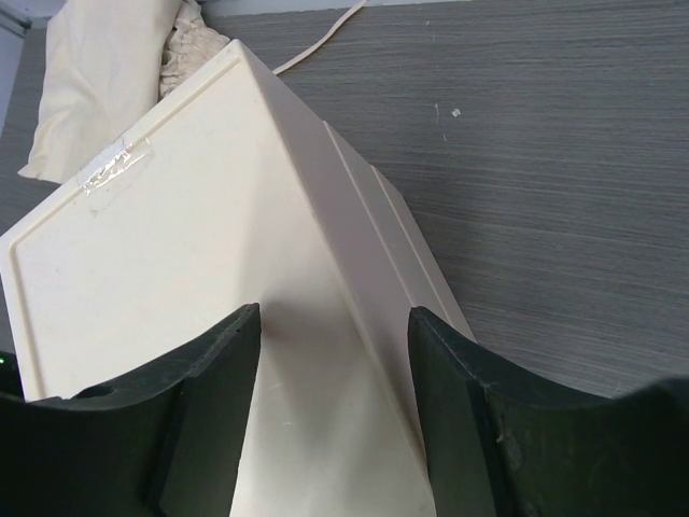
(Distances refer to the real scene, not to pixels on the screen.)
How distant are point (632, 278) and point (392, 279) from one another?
0.22 meters

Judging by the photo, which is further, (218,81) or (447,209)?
(447,209)

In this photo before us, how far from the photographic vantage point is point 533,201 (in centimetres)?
33.9

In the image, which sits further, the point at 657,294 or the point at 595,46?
the point at 595,46

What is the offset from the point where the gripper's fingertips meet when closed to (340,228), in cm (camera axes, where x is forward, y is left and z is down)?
(1.3, -0.3, -3.1)

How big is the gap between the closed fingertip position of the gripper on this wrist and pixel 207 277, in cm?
5.3

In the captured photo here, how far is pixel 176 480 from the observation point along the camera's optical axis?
0.242 ft

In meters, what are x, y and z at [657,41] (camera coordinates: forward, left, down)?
(0.316, -0.240, -0.167)

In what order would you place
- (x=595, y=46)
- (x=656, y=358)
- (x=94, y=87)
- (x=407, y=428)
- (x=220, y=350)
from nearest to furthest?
(x=220, y=350), (x=407, y=428), (x=656, y=358), (x=595, y=46), (x=94, y=87)

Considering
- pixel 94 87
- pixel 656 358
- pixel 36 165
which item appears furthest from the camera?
pixel 36 165

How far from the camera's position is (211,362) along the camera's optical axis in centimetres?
9.4

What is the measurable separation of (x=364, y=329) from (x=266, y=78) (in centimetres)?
11.6

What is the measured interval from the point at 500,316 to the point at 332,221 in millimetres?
232

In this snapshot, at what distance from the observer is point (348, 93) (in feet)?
1.37

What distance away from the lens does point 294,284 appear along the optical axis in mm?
148

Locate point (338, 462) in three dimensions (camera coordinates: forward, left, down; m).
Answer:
(0.134, 0.000, 0.063)

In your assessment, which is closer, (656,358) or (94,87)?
(656,358)

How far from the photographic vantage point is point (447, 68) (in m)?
0.38

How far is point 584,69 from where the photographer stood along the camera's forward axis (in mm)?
334

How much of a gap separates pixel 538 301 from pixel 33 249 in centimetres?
33.3

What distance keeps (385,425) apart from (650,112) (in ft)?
1.08

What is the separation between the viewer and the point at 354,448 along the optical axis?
0.13 m

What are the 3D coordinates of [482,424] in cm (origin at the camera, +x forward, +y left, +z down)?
(7.2, -2.5, 2.8)

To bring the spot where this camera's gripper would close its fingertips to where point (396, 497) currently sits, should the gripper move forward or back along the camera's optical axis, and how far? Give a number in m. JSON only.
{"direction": "back", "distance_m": 0.024}

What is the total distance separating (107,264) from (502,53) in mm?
350

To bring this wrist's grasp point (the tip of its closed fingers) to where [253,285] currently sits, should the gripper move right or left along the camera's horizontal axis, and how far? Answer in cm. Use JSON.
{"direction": "left", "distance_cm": 2.9}

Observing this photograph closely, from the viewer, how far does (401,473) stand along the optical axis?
12.6 centimetres
